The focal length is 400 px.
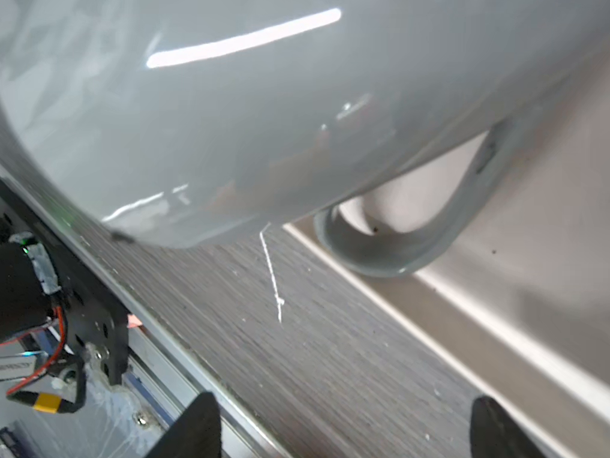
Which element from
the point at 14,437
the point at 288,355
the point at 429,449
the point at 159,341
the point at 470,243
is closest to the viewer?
the point at 470,243

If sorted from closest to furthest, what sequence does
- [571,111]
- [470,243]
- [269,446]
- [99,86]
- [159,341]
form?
[99,86], [571,111], [470,243], [269,446], [159,341]

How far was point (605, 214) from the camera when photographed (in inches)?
3.57

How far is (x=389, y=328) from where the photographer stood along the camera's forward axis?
0.148 metres

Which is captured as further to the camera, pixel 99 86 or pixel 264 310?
pixel 264 310

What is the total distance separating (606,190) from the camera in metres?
0.089

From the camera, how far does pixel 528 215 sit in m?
0.102

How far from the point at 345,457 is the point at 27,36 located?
0.596 feet

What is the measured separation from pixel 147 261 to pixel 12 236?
0.472ft

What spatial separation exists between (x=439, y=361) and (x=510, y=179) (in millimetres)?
66

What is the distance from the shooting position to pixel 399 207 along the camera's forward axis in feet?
0.418

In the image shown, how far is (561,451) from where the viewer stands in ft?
0.340

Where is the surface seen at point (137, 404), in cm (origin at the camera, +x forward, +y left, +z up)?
(30.0, 11.1, -10.9)

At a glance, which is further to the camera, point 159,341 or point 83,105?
point 159,341

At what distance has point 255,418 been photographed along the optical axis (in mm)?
225

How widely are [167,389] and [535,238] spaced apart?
0.799ft

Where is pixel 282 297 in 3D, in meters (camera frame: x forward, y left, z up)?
(0.181, 0.009, -0.027)

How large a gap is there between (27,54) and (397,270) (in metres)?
0.100

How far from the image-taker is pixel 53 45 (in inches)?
2.70

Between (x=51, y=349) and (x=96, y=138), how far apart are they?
0.310 metres

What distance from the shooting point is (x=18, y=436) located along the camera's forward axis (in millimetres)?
590

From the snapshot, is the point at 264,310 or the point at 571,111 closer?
the point at 571,111

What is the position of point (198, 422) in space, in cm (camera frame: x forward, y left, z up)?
(9.0, 2.1, -3.7)
